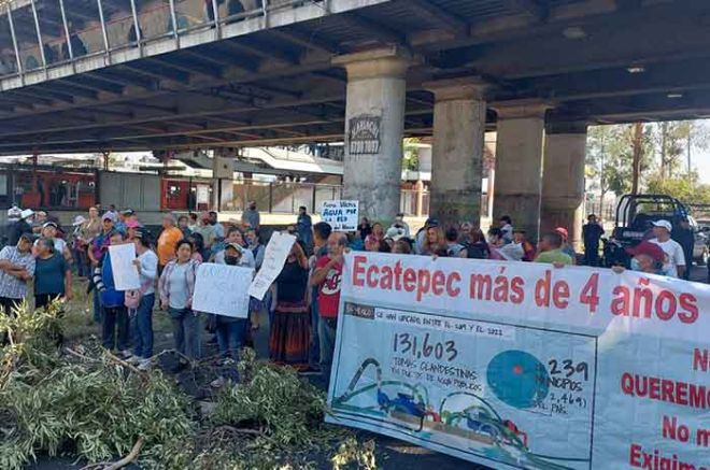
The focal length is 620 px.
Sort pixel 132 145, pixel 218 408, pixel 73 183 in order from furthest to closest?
1. pixel 132 145
2. pixel 73 183
3. pixel 218 408

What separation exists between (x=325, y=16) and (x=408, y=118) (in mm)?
13074

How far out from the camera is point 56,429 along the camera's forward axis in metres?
4.95

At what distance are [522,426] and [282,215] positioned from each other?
35367 mm

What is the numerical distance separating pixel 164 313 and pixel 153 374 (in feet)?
18.7

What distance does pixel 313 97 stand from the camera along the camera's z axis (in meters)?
19.5

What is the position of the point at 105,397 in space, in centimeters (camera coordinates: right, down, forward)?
(-207, 135, 519)

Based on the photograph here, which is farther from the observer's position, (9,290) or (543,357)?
(9,290)

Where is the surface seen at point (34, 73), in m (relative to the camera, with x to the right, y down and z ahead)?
(-10.22, -5.15, 19.94)

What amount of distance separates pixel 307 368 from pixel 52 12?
1808cm

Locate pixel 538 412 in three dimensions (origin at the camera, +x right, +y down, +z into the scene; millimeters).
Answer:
(1310, 1268, 4461)

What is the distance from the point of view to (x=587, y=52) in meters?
13.9

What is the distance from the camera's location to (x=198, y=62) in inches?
667

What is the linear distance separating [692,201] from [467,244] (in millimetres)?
46935

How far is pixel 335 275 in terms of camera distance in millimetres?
6727

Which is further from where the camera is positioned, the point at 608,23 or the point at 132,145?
the point at 132,145

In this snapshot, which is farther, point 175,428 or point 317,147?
point 317,147

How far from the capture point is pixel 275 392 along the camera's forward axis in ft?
17.9

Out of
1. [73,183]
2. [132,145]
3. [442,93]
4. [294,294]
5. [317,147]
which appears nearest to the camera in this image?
[294,294]

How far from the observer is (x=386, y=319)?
5.38 metres

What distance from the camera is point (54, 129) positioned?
3281cm

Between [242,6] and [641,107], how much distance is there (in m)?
13.9

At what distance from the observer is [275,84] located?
19219mm
